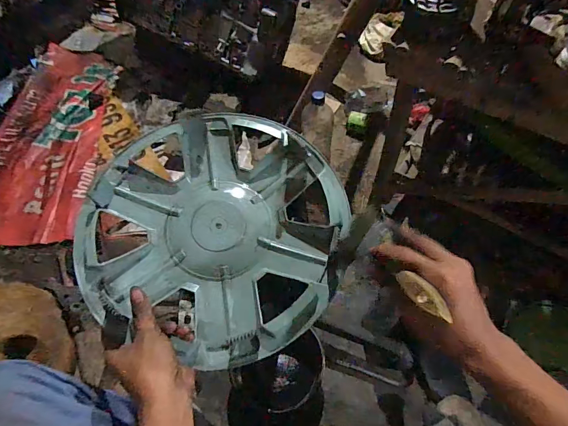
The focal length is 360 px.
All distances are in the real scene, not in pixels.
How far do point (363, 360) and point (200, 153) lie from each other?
58.4cm

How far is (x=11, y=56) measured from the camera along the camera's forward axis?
51.59 inches

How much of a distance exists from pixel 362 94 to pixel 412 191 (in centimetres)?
44.4

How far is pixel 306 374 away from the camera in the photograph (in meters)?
0.78

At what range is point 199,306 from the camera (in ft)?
1.50

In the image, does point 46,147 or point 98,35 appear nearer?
point 46,147

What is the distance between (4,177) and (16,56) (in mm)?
497

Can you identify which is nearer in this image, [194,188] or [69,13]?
[194,188]

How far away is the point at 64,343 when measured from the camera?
81.8 cm

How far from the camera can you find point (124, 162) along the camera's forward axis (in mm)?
523

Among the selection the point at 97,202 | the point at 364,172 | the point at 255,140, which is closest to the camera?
the point at 97,202

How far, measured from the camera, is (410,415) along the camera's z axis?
2.392 feet

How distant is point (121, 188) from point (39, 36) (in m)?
1.27

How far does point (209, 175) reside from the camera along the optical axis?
20.82 inches

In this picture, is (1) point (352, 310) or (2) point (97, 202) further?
(1) point (352, 310)

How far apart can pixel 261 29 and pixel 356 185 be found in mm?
544

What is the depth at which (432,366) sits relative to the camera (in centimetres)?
75.8

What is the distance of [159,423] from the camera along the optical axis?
349 mm

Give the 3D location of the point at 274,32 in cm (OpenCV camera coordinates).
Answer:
(-2.7, -55.1, 108.8)

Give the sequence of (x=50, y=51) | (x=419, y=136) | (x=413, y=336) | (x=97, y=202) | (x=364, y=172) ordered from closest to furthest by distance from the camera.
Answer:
(x=97, y=202)
(x=413, y=336)
(x=419, y=136)
(x=364, y=172)
(x=50, y=51)

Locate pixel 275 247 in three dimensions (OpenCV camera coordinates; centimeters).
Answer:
(-1.1, 4.7, 49.3)

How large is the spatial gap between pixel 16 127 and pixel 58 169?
0.26 metres

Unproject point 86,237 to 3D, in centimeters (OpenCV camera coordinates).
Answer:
(-24.6, 3.0, 46.1)
